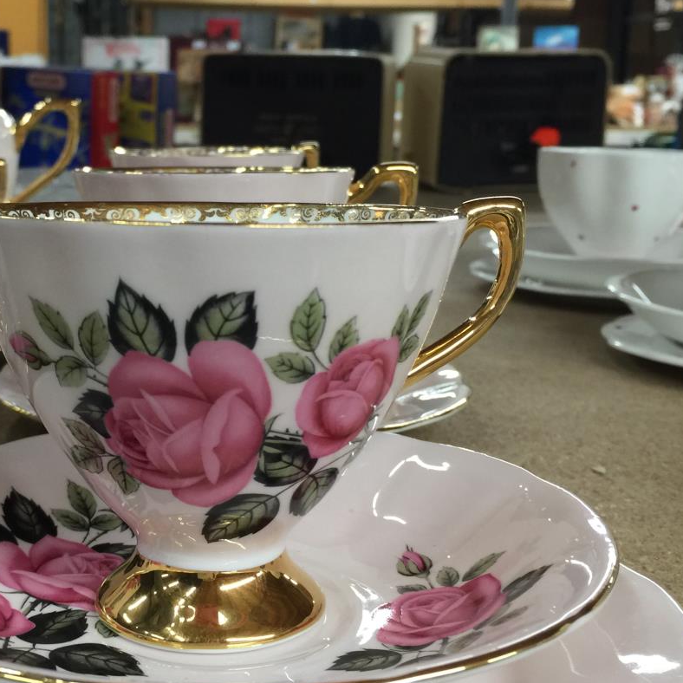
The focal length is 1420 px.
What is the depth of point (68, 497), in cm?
29.3
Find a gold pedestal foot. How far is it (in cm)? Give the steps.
Position in the image: (207, 604)
Edges: (98, 604), (321, 604)
Apparent span = 321 - 98 = 223 px
Real span ≈ 4.0 cm
Depth = focal length · real span / apparent span = 1420 · 4.0 / 223 = 25.5 cm
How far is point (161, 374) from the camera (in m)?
0.235
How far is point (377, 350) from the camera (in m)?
0.248
